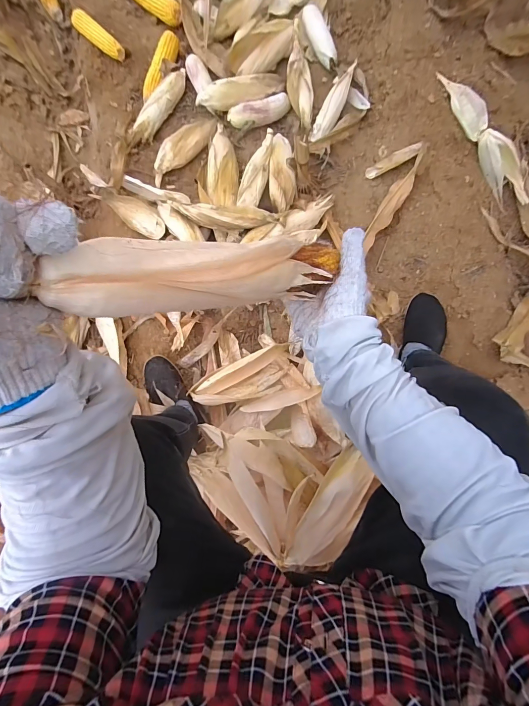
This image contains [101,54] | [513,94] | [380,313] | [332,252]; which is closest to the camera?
[332,252]

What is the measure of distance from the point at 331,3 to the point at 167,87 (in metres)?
0.52

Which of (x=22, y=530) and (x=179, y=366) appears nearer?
(x=22, y=530)

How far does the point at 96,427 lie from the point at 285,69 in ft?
3.60

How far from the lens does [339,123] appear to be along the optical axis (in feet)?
2.80

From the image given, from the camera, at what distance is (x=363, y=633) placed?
0.827ft

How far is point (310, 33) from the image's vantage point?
89.1cm

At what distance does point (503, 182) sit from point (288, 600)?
0.99 metres

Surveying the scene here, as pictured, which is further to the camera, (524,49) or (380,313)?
(524,49)

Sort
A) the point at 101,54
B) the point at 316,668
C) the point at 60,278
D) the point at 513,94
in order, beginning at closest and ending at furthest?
the point at 60,278 → the point at 316,668 → the point at 513,94 → the point at 101,54

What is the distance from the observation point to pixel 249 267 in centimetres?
28.3

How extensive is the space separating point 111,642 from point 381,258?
0.87 meters

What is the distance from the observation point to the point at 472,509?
27.1 cm

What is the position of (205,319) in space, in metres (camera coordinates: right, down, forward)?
(-0.151, -0.085, 0.826)

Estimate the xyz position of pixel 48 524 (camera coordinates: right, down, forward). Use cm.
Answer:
(-16.5, 13.0, 24.5)

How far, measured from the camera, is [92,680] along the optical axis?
20.9 centimetres

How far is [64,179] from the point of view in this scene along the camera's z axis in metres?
0.96

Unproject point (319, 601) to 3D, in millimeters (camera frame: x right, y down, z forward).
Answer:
(48, 217, 280)

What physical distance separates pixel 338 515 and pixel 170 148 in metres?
0.97

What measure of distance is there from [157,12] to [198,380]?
111.3cm

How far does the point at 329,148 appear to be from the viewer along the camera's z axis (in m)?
0.87

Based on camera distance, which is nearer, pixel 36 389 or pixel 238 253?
pixel 36 389

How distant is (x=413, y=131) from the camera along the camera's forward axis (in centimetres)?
81.8
